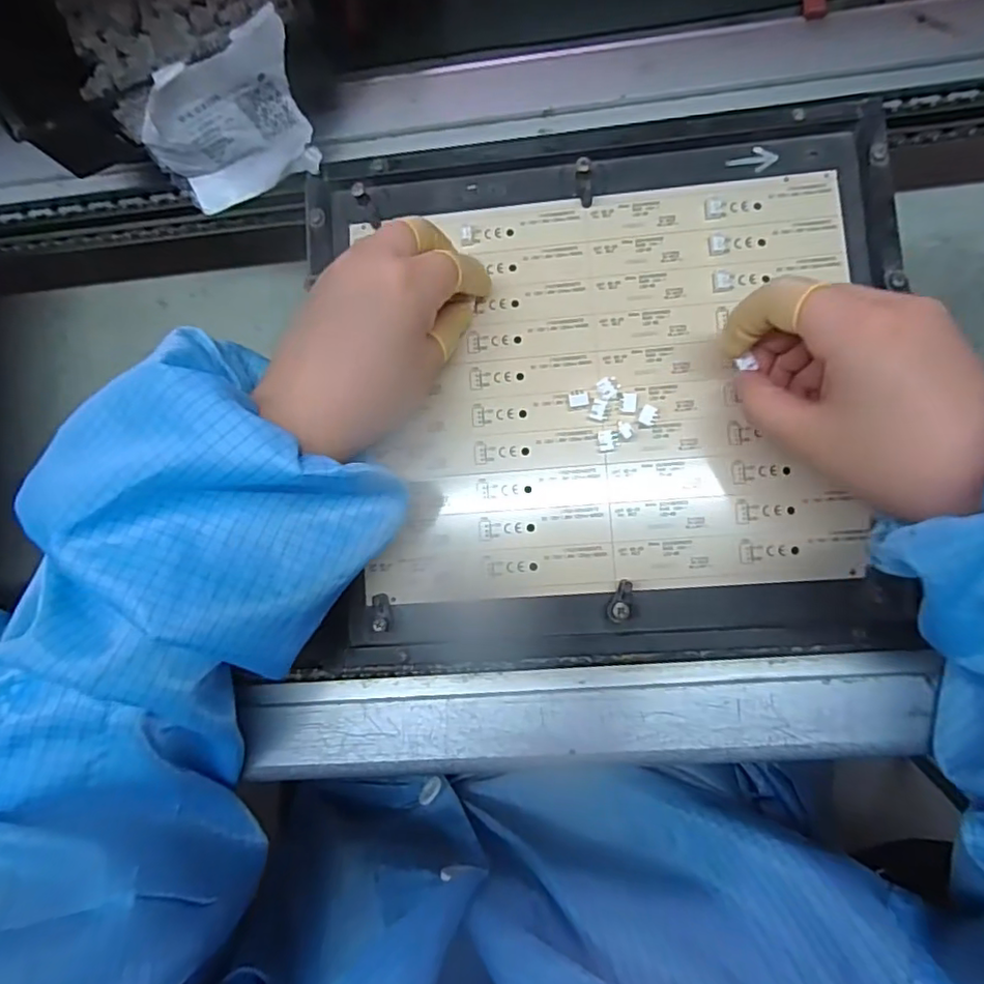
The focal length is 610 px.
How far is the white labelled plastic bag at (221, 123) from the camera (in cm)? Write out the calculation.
Endpoints: (144, 144), (288, 83)
Real span: about 7.8 cm
Apparent span = sqrt((288 - 144)^2 + (144 - 83)^2) = 156 px
Distance = focal length * real span / apparent span = 610 * 7.8 / 156 = 30.5 cm
